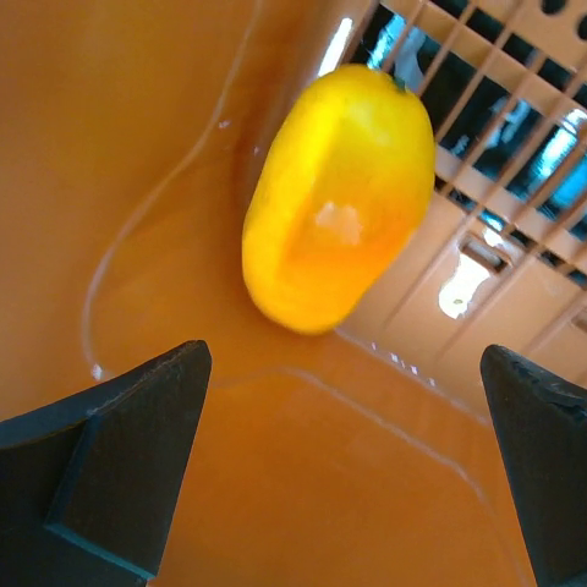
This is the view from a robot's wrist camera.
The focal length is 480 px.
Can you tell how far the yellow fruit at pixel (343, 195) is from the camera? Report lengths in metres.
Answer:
0.164
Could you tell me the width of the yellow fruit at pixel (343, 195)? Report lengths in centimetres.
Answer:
6.0
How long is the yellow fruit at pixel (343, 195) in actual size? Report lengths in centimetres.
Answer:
10.2
